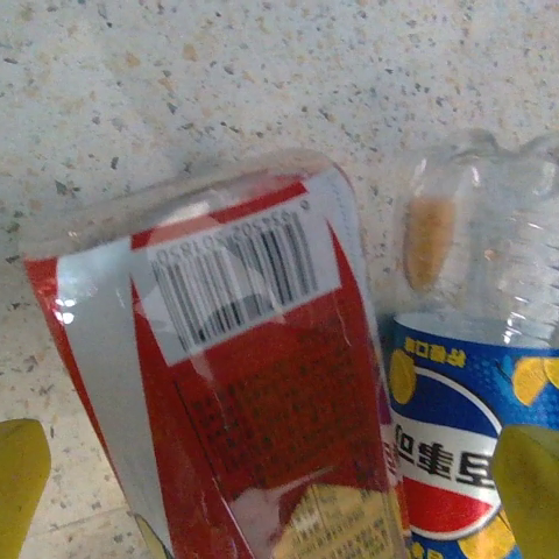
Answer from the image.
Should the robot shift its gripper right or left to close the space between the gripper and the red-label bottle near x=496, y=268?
Right.
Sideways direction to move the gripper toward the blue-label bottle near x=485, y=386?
Right.
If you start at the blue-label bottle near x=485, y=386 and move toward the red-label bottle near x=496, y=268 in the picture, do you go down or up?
Up.
